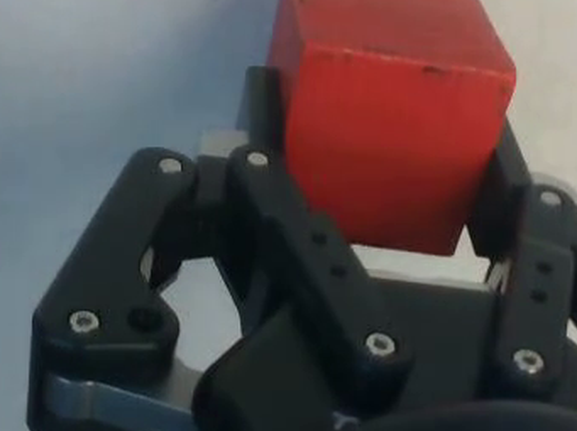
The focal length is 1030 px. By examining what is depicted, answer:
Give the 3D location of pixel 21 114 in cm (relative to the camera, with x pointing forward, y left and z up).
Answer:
(31.0, 8.1, 3.1)

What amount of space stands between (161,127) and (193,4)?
4.1cm

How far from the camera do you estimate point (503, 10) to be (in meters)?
0.305

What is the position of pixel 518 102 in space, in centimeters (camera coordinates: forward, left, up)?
(32.2, -7.0, 3.5)

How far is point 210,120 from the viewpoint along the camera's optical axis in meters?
0.316

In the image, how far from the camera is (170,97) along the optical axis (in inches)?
12.24

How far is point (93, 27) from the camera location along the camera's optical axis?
11.67 inches

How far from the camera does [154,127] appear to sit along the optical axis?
1.037 feet

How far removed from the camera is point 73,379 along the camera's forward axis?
149mm

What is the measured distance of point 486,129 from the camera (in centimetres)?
20.5

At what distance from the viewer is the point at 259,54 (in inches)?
12.02

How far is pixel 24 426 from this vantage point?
38.2cm

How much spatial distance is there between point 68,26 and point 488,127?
141 mm

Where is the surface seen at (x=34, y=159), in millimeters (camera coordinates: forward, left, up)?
(319, 79, 17)
